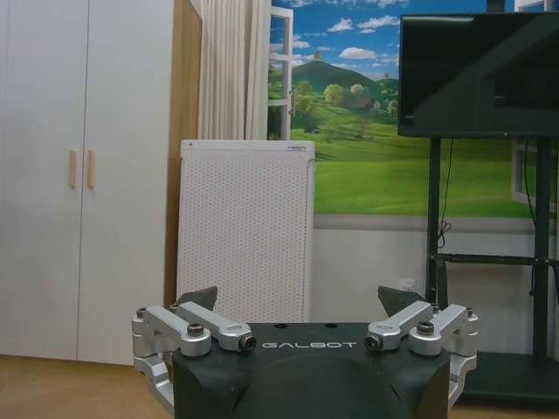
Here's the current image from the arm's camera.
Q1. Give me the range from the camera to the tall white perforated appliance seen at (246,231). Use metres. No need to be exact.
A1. 1.41 metres

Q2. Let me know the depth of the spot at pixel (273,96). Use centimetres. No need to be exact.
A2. 192 centimetres

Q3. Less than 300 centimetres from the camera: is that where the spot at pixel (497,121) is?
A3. yes

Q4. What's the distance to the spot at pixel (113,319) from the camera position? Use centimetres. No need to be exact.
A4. 152 centimetres

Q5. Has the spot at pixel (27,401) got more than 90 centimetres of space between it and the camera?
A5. yes

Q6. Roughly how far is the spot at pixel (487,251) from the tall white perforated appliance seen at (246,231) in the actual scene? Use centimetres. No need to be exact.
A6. 130 centimetres

